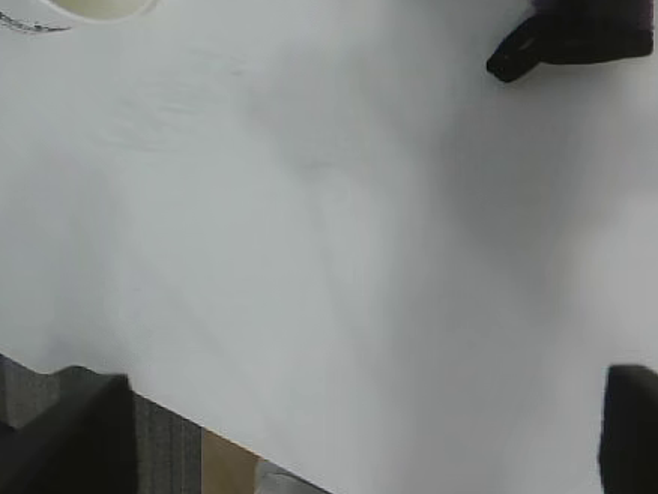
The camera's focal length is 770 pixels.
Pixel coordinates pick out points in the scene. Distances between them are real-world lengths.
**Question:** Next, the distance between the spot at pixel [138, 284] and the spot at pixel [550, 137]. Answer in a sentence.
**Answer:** Going straight from the spot at pixel [138, 284] to the spot at pixel [550, 137] covers 26.4 cm.

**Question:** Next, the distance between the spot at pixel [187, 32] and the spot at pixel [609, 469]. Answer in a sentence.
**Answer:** Going straight from the spot at pixel [187, 32] to the spot at pixel [609, 469] covers 34.4 cm.

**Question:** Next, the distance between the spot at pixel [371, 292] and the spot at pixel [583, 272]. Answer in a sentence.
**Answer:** Going straight from the spot at pixel [371, 292] to the spot at pixel [583, 272] covers 10.2 cm.

